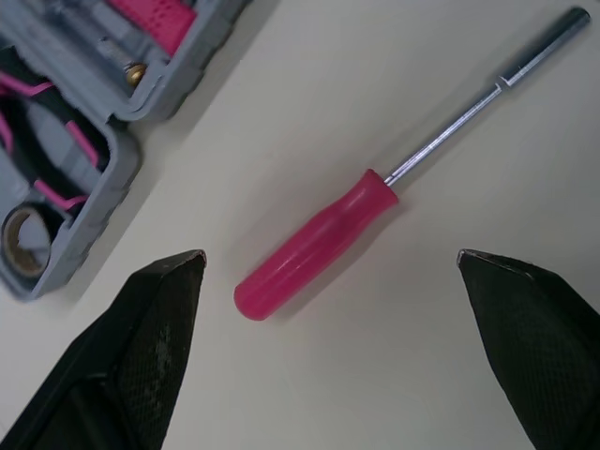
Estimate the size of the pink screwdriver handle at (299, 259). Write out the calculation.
Actual size ≈ 8.7 cm
Edge pixels: (242, 313), (384, 183)
Apparent size = √((384 − 242)² + (313 − 183)²) = 193 px
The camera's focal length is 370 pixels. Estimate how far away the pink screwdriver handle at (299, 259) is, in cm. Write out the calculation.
Depth = focal length × actual size ÷ apparent size = 370 × 8.7 ÷ 193 = 16.7 cm
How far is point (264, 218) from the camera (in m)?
0.18
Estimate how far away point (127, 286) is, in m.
0.07
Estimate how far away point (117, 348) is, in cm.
5.6
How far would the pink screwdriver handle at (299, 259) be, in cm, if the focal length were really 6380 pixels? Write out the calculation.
Depth = focal length × actual size ÷ apparent size = 6380 × 8.7 ÷ 193 = 287.6 cm
